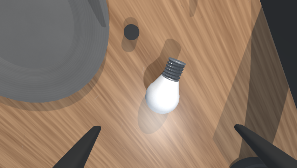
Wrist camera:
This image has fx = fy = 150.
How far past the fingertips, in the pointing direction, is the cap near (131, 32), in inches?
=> It's 4.3 inches.
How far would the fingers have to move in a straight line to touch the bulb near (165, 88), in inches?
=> Something like 3.2 inches.
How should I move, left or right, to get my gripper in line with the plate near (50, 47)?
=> Left, I think.
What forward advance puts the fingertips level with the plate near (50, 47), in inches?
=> It's 4.6 inches.
